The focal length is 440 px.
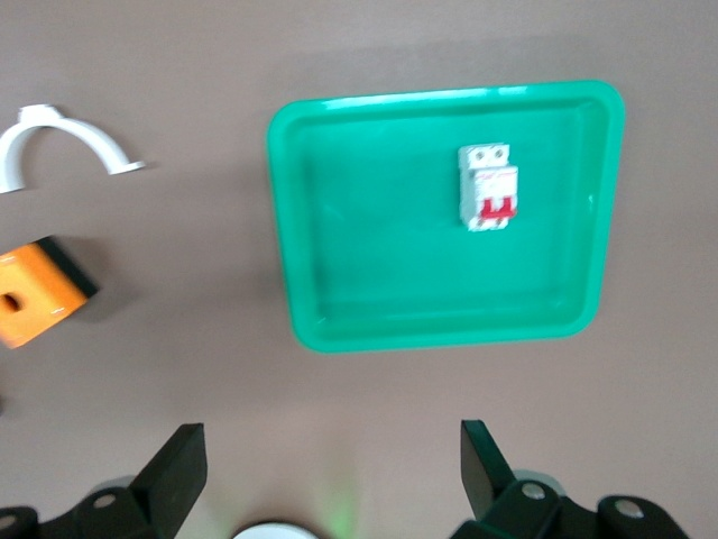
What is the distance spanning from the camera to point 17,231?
460 millimetres

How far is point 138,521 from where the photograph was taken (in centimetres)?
9.2

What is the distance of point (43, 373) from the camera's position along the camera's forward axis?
0.526m

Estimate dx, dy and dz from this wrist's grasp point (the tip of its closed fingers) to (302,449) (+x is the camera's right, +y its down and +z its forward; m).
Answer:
(-0.068, 0.176, 0.408)

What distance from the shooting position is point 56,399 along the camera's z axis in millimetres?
540

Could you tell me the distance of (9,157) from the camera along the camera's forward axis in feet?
1.383

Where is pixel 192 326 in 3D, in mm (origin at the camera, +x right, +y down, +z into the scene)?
(-197, 64, 504)

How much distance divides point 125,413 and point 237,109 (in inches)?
15.95

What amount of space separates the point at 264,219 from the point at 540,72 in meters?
0.307

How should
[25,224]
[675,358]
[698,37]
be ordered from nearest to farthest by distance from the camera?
1. [698,37]
2. [25,224]
3. [675,358]

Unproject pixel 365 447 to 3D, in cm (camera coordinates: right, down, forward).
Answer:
(0.4, 23.2, 57.1)

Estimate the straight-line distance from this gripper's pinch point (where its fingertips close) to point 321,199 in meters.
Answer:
0.318

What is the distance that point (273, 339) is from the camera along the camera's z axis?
511 mm

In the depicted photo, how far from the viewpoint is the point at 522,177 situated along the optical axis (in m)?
0.444

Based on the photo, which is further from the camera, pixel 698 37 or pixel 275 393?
pixel 275 393

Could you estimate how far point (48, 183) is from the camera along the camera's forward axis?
0.442 meters

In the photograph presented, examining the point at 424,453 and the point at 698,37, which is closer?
the point at 698,37

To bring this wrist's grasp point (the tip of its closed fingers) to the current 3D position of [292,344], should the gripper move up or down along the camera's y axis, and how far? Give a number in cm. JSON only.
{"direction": "down", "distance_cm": 2.6}

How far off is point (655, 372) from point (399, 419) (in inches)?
12.64

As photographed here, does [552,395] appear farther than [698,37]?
Yes

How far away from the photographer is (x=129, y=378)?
0.530m

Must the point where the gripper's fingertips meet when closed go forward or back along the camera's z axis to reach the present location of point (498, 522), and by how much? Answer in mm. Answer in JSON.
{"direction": "back", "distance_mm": 73}

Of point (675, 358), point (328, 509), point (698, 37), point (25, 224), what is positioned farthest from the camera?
point (328, 509)

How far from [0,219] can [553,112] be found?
0.578 metres

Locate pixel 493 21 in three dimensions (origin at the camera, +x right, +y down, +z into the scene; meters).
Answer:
(0.120, -0.227, 0.392)

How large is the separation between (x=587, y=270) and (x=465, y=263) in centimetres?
12.9

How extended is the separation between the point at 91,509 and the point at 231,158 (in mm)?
381
